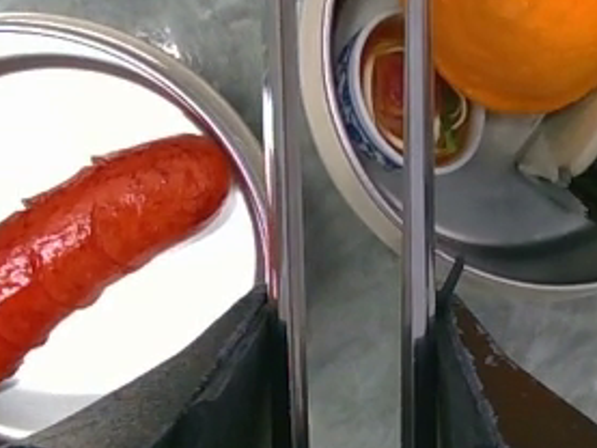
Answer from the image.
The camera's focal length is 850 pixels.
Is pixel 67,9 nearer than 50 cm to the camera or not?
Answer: Yes.
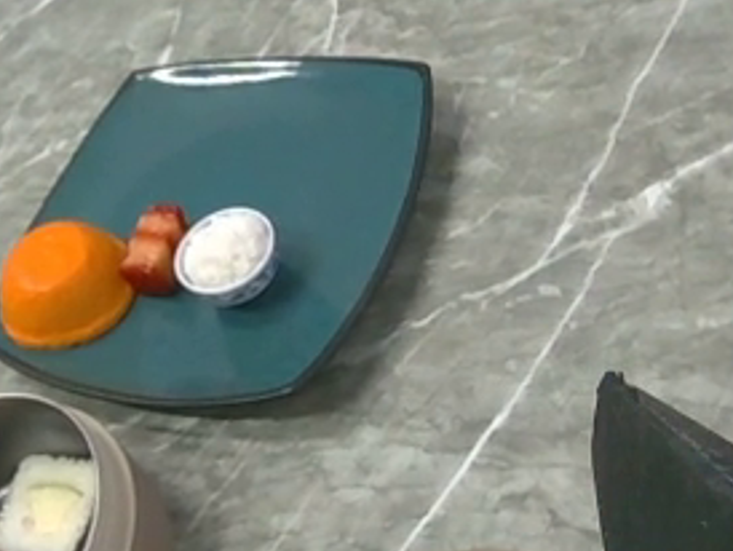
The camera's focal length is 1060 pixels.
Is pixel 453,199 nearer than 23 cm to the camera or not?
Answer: No.
